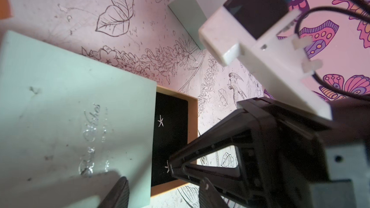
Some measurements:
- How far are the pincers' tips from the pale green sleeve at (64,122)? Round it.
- 3 inches
